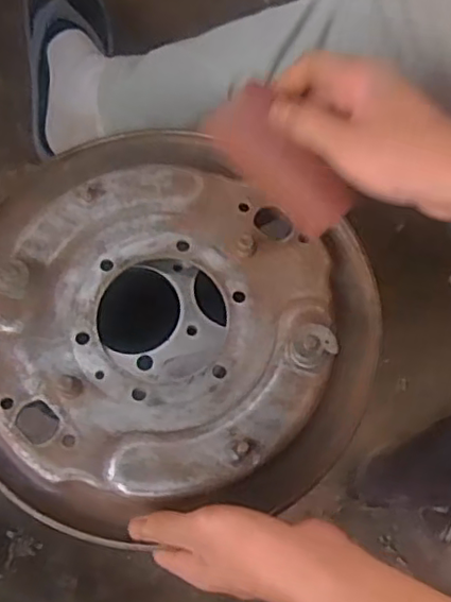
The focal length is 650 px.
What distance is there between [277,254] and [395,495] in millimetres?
269

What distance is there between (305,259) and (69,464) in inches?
8.54

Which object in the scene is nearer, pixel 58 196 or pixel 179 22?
pixel 58 196

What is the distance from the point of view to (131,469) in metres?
0.418

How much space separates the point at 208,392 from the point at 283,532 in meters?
0.119

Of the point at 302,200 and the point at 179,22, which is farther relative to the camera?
the point at 179,22

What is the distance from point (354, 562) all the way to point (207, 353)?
186 mm

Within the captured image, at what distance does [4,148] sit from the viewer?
0.783 meters

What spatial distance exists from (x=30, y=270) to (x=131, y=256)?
0.233 ft

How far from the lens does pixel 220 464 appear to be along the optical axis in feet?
1.379

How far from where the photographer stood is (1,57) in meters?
0.823

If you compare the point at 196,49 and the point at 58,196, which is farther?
the point at 196,49

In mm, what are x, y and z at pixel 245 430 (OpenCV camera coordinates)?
(14, 87, 429)

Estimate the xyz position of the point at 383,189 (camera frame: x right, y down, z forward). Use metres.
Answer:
(0.089, -0.062, 0.366)

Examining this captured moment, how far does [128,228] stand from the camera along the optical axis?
1.574ft

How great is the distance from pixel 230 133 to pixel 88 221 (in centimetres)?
13.1

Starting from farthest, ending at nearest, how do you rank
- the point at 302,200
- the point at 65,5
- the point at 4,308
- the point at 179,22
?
the point at 179,22, the point at 65,5, the point at 4,308, the point at 302,200

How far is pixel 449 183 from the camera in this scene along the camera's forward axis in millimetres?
352

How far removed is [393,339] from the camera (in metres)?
0.725

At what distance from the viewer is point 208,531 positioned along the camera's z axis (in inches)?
14.29

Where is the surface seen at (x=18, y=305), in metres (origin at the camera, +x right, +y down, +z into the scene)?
(-0.144, 0.003, 0.455)

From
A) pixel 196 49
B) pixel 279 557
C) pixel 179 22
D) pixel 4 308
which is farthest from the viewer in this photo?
pixel 179 22

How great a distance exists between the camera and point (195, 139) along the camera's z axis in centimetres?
51.7
